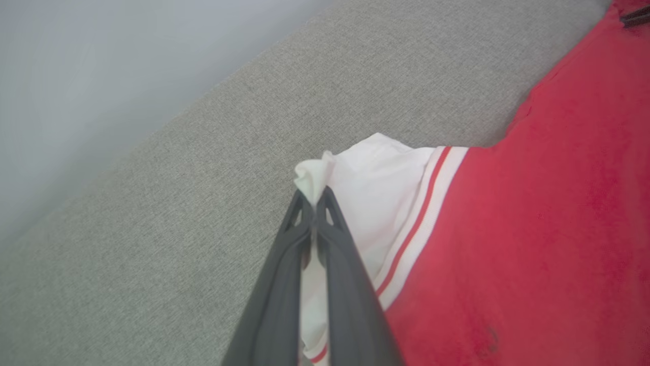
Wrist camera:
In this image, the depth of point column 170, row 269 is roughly 17.5 cm.
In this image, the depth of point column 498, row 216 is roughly 16.2 cm.
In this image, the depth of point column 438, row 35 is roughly 22.7 cm.
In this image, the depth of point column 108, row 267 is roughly 18.1 cm.
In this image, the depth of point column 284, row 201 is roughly 18.3 cm.
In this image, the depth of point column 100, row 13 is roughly 23.5 cm.
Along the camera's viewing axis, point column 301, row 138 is 20.2 cm out.
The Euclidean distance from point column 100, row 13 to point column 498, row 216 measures 39.7 cm.
